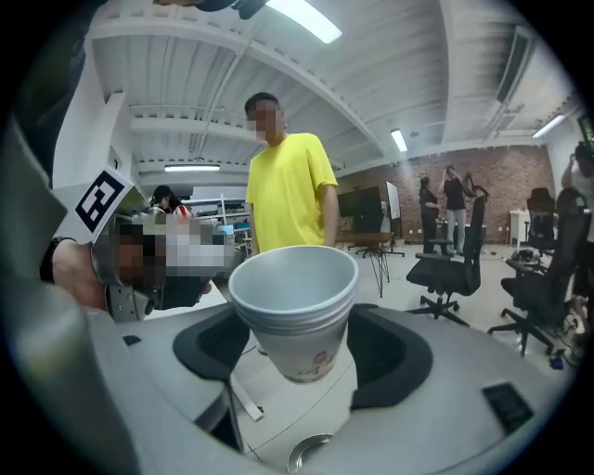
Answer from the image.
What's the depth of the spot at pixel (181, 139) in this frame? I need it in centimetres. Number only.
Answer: 188.5
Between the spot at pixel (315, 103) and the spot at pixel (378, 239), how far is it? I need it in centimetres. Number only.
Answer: 224.2
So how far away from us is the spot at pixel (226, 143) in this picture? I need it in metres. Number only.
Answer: 2.468
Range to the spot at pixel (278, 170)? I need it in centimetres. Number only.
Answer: 65.1
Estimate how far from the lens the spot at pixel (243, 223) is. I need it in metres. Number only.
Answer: 3.692
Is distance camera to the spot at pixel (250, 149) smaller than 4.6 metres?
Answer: yes
